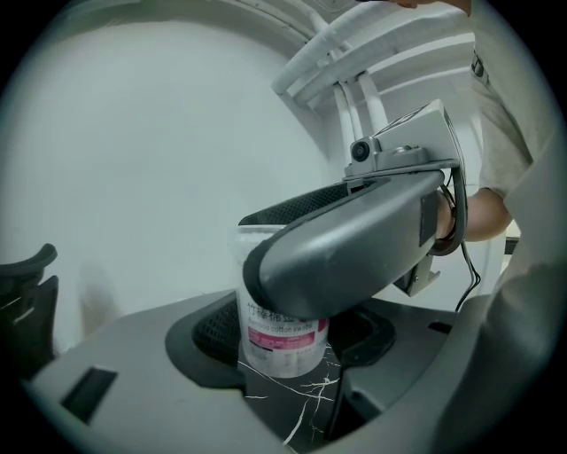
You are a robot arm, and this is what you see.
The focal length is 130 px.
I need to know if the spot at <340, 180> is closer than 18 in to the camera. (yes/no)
No

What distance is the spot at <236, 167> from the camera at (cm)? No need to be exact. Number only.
64

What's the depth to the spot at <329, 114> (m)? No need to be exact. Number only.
1.05

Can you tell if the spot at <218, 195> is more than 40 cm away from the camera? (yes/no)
Yes

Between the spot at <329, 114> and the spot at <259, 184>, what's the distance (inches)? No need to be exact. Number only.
43

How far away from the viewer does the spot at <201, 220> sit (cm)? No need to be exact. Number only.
55

